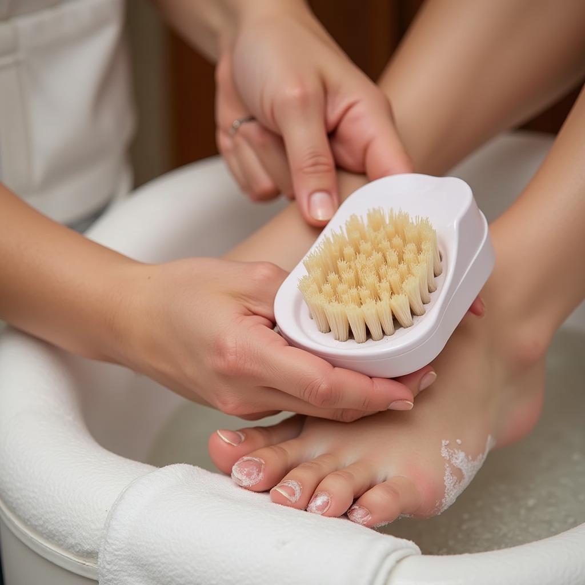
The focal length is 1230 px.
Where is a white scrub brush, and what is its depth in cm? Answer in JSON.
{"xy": [388, 276], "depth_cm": 57.4}
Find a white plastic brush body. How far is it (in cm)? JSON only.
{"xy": [443, 301], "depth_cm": 56.5}
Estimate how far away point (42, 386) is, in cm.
62.6
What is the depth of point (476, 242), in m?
0.60
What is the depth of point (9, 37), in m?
0.79
